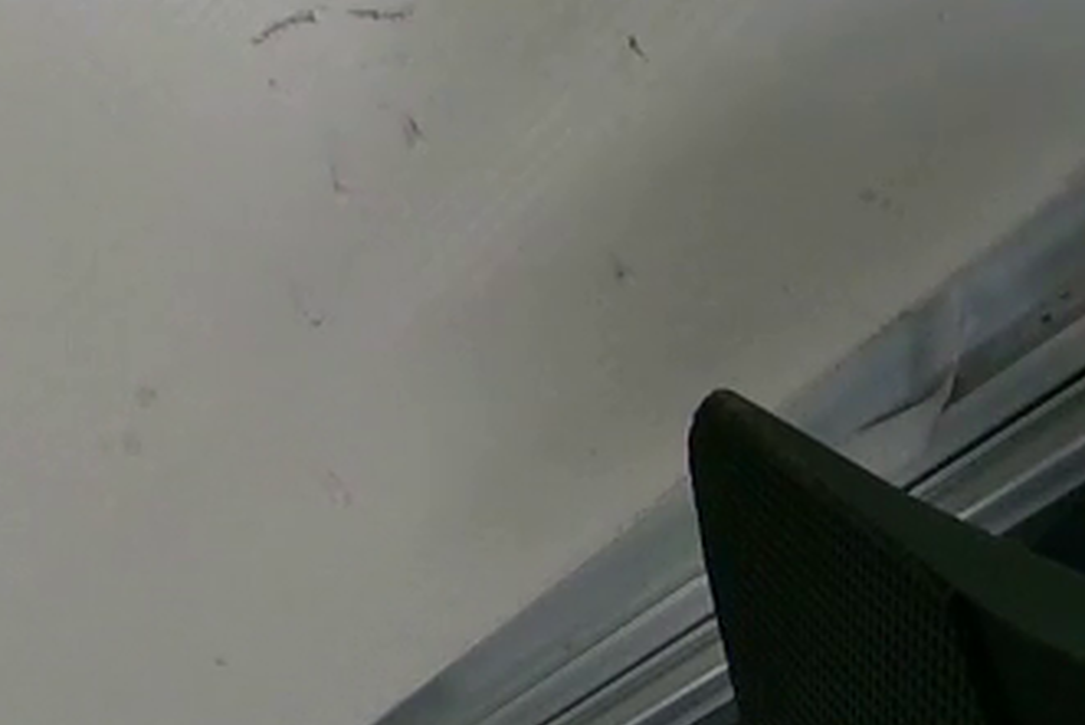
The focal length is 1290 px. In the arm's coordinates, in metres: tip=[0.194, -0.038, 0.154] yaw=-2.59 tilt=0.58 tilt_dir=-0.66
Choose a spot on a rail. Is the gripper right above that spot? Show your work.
Rail: at (1017, 313)
Spot straight below the gripper: (481, 123)
Gap right in the picture ≈ 0.115 m
Gap up in the picture ≈ -0.034 m
Picture right, in the arm's axes = (cos(yaw), sin(yaw)) = (cos(-2.59), sin(-2.59)) = (-0.852, -0.524)
Picture up, in the arm's axes = (-sin(yaw), cos(yaw)) = (0.524, -0.852)
Move = gap right * picture right + gap up * picture up = 0.115 * (-0.852, -0.524) + (-0.034) * (0.524, -0.852) = (-0.116, -0.031) m
Goal = tip + move = (0.194, -0.038) + (-0.116, -0.031) = (0.078, -0.069) m
Length of the move = sqrt((-0.116)^2 + (-0.031)^2) = 0.120 m
Lined up (within 0.02 m)? 0.120 >= 0.02, so no
